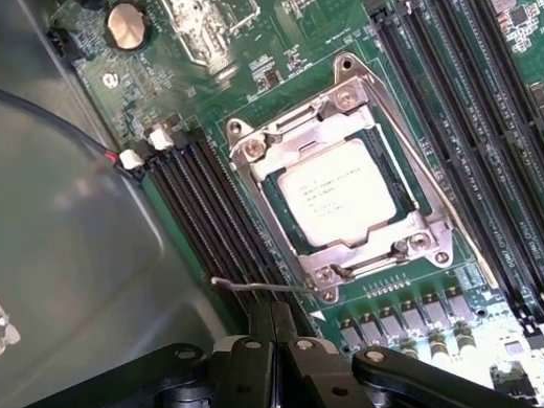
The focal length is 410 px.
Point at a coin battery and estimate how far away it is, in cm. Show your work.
Location: (125, 25)
Edge pixels: (116, 5), (139, 46)
Span in the image = √((139 − 116)² + (46 − 5)²) = 47 px
Actual span ≈ 2.2 cm
Depth = focal length × actual span / span in the image = 410 × 2.2 / 47 = 19.2 cm
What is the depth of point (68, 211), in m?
0.177
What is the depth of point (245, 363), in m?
0.099
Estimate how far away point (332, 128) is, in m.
0.175
